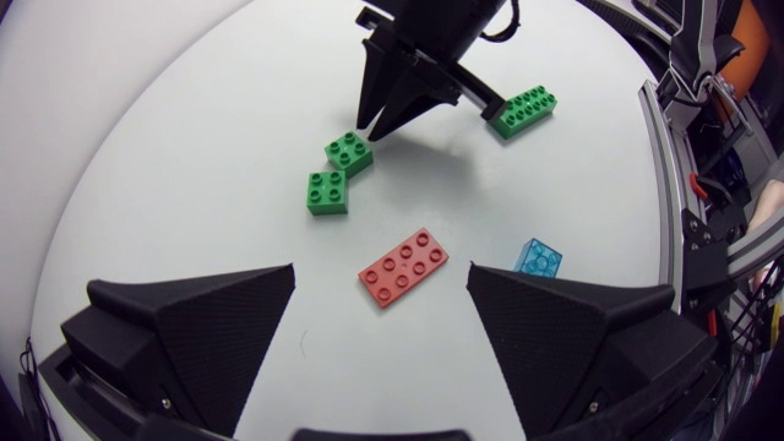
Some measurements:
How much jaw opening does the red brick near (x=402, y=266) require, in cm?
around 3.2 centimetres
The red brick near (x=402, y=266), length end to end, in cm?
around 6.2 centimetres
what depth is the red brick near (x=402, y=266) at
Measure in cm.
around 20.0 centimetres
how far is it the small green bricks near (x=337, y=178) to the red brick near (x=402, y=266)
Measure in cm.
around 8.7 centimetres
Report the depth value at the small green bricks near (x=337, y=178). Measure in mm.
around 224 millimetres
